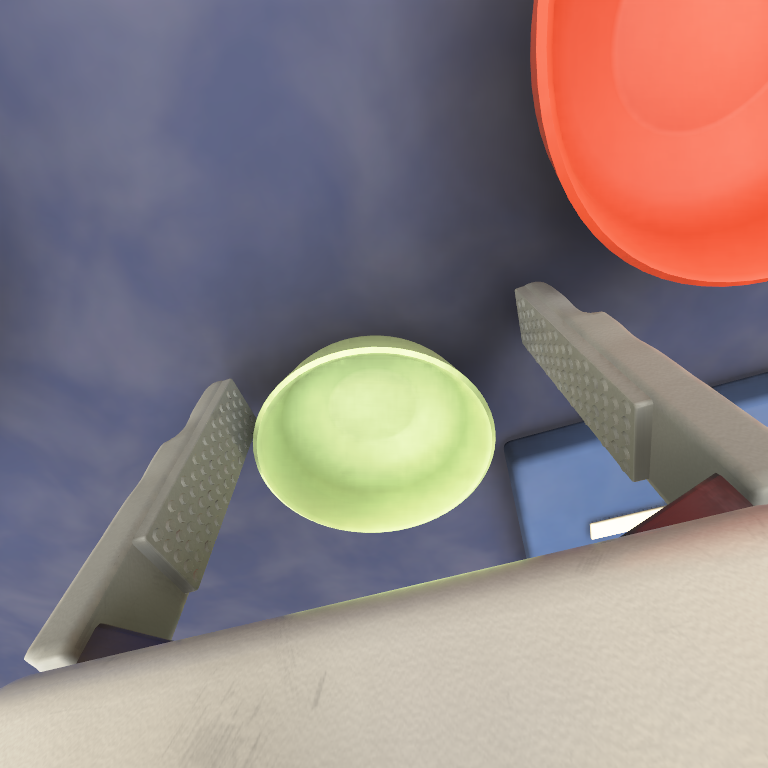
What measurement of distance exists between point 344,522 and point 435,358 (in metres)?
0.081

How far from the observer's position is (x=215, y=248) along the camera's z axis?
13.5cm

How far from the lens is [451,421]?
16.1 cm

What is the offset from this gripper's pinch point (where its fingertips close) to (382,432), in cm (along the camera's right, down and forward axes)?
(0.2, 2.9, 2.5)

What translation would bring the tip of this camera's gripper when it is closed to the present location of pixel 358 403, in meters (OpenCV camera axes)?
(-0.008, 0.016, 0.017)

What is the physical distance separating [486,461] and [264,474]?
79mm

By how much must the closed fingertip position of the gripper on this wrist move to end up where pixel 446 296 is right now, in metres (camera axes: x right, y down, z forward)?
(0.026, -0.024, 0.002)

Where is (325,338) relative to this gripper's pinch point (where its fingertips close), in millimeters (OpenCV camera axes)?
(-20, -9, 8)

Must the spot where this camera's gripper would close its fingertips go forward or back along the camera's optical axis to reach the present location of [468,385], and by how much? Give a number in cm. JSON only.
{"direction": "back", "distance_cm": 2.1}

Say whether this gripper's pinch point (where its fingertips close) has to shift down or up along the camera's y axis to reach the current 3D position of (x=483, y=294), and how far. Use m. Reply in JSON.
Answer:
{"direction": "up", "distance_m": 0.025}

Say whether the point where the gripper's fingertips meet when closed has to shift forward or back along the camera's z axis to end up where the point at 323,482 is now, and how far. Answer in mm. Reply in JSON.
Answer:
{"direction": "forward", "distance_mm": 20}

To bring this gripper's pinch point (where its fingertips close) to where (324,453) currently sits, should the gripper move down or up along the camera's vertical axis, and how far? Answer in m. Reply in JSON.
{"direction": "down", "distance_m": 0.038}

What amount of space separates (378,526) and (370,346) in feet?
0.265

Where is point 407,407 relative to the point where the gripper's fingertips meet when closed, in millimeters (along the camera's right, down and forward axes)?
(13, 18, 19)

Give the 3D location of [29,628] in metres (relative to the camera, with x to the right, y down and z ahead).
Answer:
(-0.223, 0.154, 0.250)

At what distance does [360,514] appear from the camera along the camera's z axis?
16.3 centimetres

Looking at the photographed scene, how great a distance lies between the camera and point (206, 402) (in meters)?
0.134

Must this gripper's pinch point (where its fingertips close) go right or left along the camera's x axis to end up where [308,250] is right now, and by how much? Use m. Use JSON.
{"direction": "left", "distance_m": 0.023}

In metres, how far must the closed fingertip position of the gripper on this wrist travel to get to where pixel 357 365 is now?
0.009

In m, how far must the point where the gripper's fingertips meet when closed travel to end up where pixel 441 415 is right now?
0.038
